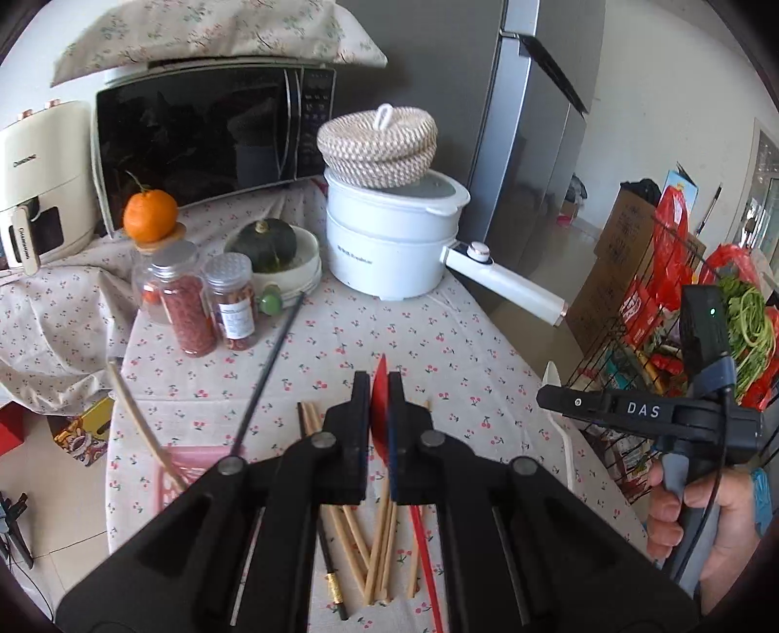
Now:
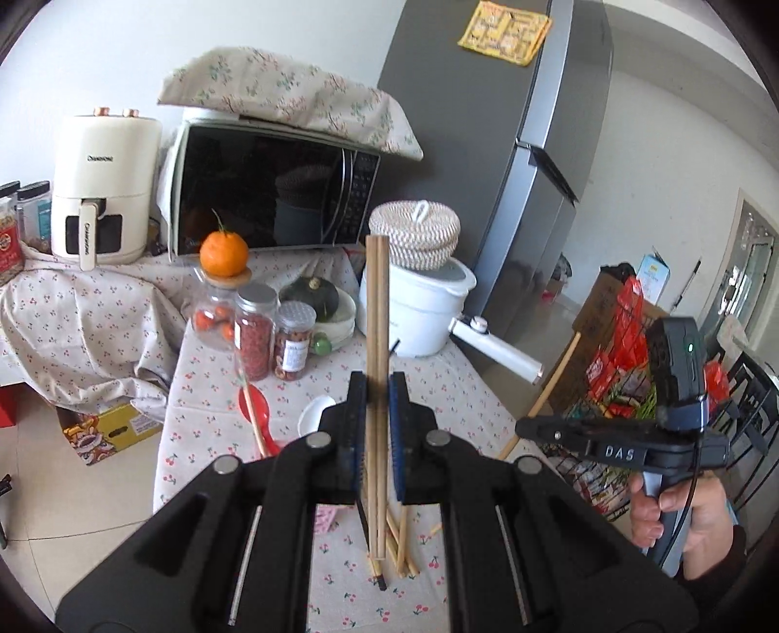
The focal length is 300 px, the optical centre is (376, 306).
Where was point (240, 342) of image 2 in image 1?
[170, 315]
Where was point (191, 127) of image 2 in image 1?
[98, 93]
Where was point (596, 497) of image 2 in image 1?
[632, 471]
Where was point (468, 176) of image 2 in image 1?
[448, 78]
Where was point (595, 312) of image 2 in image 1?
[619, 235]
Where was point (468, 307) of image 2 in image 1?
[464, 232]
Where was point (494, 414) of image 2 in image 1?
[507, 368]
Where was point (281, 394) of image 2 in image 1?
[229, 368]
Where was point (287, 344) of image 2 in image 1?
[222, 307]
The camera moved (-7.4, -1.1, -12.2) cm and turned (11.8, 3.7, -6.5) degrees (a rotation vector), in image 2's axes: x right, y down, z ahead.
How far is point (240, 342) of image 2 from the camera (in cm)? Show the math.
In image 1: (170, 315)
Lens distortion: too large to triangulate
Estimated depth ≈ 39.9 cm
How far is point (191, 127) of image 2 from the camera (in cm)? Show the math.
In image 1: (98, 93)
Lens distortion: too large to triangulate
Estimated depth ≈ 35.1 cm
